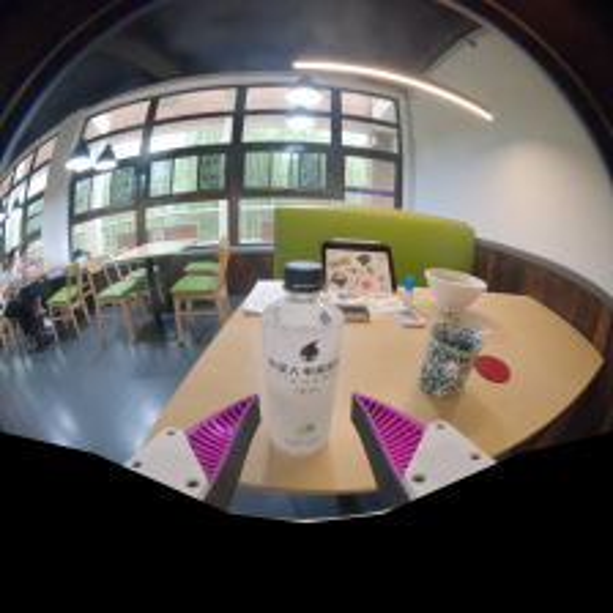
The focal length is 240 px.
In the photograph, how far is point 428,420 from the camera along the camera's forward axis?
0.256 metres

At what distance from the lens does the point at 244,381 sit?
0.333m

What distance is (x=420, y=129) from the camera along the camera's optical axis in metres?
2.175

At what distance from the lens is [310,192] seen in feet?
9.598

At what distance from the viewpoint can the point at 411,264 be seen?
1345 millimetres

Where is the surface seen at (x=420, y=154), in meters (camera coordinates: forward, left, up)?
(2.358, -1.440, 1.935)

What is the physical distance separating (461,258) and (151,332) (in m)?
2.665

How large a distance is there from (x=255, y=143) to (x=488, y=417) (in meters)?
3.395

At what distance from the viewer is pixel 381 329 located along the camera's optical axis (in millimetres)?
510

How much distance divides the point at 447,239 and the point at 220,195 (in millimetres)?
2692

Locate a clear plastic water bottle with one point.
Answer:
(302, 357)

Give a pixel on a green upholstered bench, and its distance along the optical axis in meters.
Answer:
(370, 233), 1.292 meters

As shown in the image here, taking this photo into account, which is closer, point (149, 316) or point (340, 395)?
point (340, 395)

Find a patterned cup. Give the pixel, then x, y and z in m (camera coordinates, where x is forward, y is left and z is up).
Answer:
[452, 357], at (0.268, -0.191, -0.068)

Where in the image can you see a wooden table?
[521, 370]

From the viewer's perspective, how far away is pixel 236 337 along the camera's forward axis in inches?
17.86

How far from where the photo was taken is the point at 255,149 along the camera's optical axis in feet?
8.517

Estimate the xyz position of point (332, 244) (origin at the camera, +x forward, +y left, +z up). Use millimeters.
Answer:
(800, -84, 206)

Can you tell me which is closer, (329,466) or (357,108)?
(329,466)

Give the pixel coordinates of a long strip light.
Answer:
[395, 77]

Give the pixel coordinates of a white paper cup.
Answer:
(458, 285)

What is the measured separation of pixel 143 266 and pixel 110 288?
90.1 cm

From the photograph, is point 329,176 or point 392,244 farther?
point 329,176
